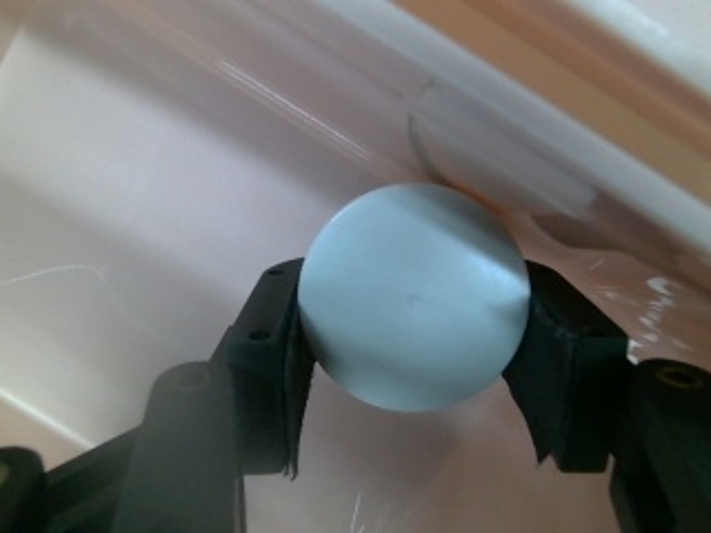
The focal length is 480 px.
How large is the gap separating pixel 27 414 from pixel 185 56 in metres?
0.143

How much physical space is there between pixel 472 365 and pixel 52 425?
0.562 feet

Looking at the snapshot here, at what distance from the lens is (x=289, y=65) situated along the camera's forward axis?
155 millimetres

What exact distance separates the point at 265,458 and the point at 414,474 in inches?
4.64

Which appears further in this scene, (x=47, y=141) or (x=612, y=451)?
(x=47, y=141)

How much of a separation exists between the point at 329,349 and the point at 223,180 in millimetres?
98

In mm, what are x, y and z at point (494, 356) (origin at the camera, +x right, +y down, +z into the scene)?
(24, 16, 84)

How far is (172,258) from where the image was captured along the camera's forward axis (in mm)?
170

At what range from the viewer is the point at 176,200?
0.545 ft

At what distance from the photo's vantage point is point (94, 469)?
0.201 ft

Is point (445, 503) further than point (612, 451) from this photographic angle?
Yes

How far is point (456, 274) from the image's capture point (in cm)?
8.4

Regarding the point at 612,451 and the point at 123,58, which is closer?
the point at 612,451

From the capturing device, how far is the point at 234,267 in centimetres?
16.9

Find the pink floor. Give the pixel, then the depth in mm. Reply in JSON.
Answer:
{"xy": [92, 243], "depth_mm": 171}

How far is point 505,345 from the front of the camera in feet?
0.275

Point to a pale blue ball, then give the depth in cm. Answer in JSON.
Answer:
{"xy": [414, 296], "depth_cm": 8.4}

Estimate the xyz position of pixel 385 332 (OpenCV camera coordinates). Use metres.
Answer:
(0.005, 0.012, 0.085)

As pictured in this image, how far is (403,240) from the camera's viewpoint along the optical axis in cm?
8.4
